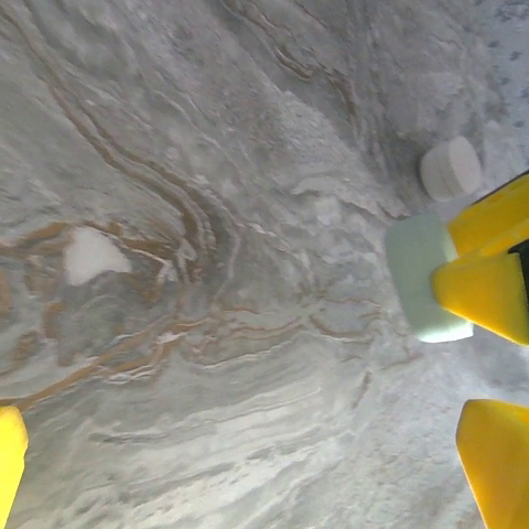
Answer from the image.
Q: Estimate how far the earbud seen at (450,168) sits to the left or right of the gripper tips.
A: 146mm to the right.
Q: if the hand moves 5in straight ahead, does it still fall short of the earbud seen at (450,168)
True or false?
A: True.
